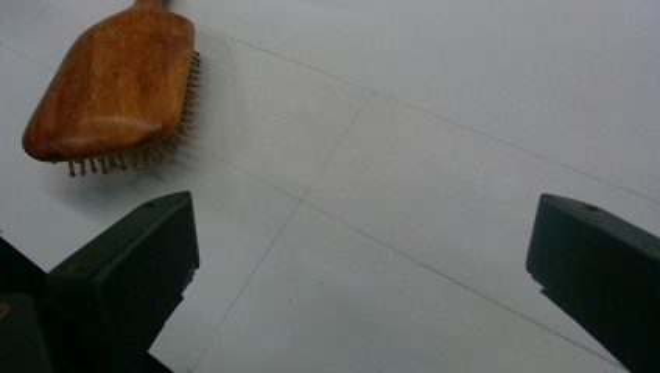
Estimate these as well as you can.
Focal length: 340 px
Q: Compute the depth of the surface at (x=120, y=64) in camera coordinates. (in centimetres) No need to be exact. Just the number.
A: 19
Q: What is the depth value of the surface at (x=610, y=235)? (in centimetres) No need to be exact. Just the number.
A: 7
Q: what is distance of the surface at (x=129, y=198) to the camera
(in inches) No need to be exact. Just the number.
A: 8
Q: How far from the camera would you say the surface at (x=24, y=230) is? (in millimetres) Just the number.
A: 205
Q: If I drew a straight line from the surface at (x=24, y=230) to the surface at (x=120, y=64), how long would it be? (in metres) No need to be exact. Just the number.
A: 0.12
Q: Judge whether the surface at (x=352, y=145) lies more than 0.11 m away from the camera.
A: yes
